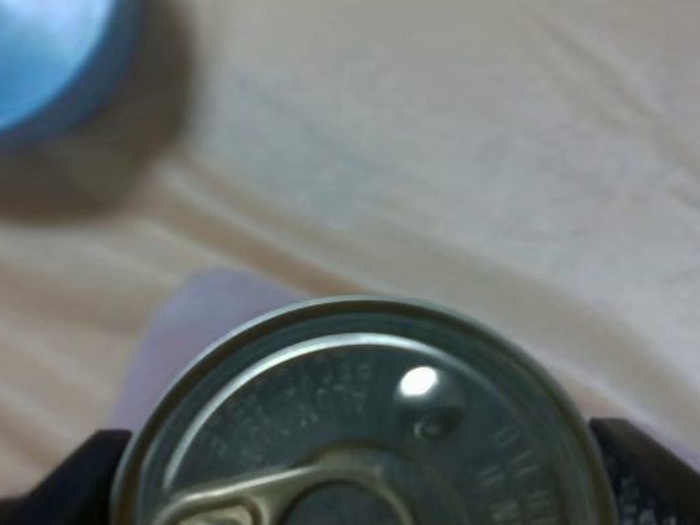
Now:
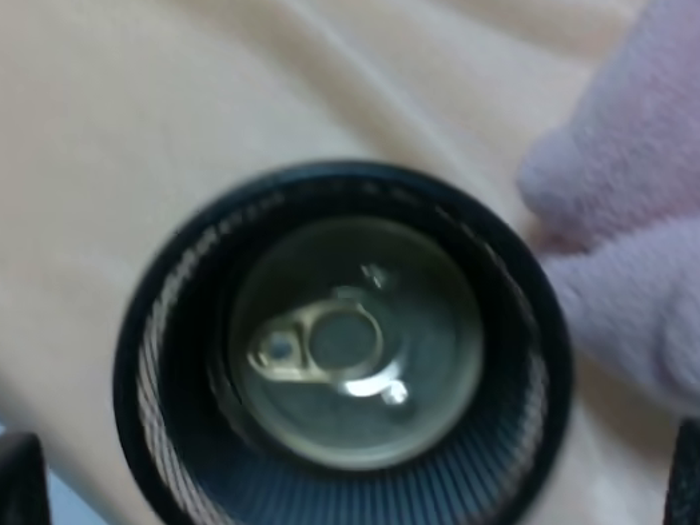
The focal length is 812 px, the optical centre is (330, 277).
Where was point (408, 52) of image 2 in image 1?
[23, 362]
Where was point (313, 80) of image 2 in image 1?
out of view
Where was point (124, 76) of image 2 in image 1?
out of view
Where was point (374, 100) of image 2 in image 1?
[2, 408]
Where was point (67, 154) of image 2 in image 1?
out of view
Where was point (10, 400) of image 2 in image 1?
out of view
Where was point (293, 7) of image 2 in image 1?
out of view
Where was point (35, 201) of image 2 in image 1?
out of view
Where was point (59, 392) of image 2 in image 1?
out of view
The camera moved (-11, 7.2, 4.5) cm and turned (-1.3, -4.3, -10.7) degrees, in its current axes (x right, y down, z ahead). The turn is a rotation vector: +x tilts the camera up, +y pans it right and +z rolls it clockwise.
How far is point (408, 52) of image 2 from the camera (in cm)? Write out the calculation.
Same point in image 1: (23, 362)
Lens distortion: small
Corrected for the turn = (23, 362) rotated by (1.3, 4.3, 10.7) degrees = (83, 290)
Shift in x = 83 - 408 = -325 px
Pixels from centre = 83 - 330 = -247 px
Depth = (focal length · move right - pixels from centre · move ahead) / shift = (812 · (-11) - (-247) · 4.5) / (-325) = (-8932 - (-1111.5)) / (-325) = -7820.5 / (-325) = 24.1 cm
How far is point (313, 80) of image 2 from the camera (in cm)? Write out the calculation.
Same point in image 1: out of view, so can't triangulate
Depth ≈ 24.5 cm
